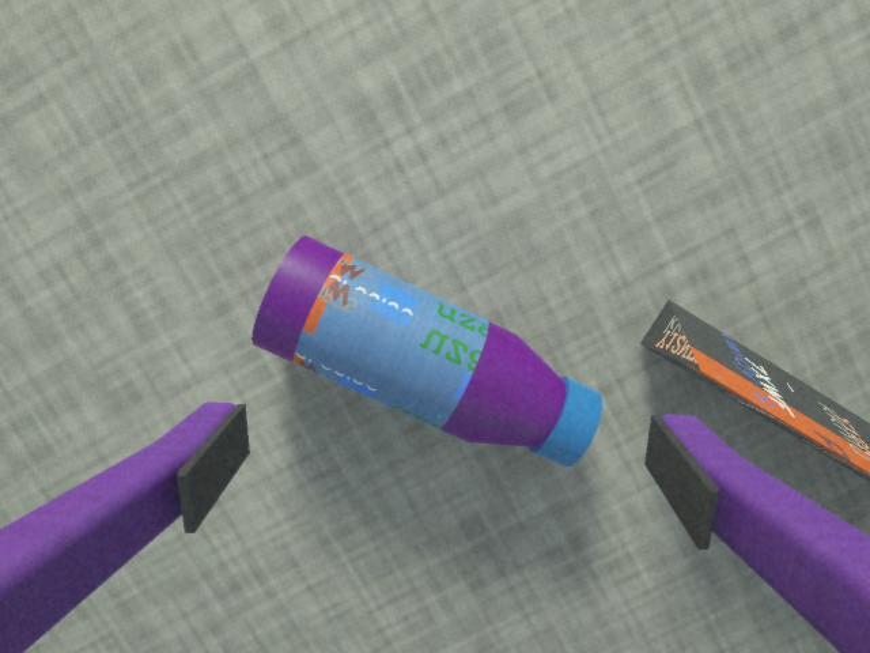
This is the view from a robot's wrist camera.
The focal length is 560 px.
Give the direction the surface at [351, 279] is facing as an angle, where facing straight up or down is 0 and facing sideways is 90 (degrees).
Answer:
48
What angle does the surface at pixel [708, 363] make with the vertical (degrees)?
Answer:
22
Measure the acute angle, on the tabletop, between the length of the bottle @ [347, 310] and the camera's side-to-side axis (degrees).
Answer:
25
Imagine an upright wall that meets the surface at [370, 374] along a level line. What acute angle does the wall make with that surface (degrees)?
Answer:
62
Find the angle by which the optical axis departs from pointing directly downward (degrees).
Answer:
8
